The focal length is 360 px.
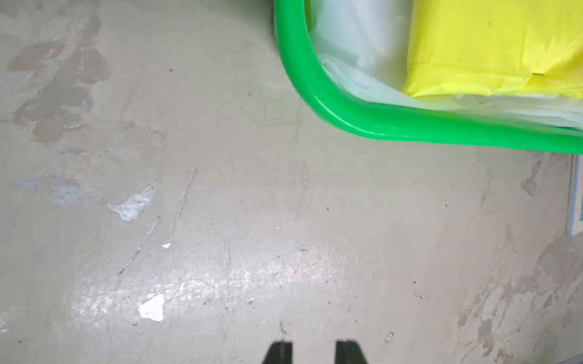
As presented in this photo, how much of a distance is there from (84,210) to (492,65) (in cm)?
25.7

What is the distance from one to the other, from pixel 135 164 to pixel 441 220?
281 mm

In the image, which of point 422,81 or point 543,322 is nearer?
point 422,81

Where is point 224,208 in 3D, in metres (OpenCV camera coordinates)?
(-0.047, 0.017, 0.269)

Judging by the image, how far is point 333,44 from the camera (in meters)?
0.18

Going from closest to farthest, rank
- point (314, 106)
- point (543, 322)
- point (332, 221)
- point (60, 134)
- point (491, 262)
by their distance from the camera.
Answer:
point (314, 106) → point (60, 134) → point (332, 221) → point (491, 262) → point (543, 322)

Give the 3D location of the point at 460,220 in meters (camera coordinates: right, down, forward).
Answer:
(0.177, 0.037, 0.370)

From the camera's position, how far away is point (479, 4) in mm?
187

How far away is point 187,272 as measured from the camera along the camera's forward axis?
0.880 feet

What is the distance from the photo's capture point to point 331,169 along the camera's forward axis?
0.30m

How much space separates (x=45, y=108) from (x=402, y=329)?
1.112ft

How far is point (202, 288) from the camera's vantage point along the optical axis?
27.4 centimetres

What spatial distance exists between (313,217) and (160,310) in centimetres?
12.6

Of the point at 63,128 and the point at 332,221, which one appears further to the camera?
the point at 332,221

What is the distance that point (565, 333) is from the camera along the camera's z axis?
0.50 meters

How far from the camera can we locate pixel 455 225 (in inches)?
14.54

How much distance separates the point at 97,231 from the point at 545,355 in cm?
56.6

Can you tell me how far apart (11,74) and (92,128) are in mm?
46

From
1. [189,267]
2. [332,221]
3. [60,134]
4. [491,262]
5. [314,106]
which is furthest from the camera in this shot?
[491,262]

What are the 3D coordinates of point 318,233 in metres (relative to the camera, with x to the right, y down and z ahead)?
(0.023, 0.039, 0.304)

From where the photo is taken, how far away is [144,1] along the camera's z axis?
0.739ft

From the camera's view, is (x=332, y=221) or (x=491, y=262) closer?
(x=332, y=221)

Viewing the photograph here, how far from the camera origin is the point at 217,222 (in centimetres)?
26.9
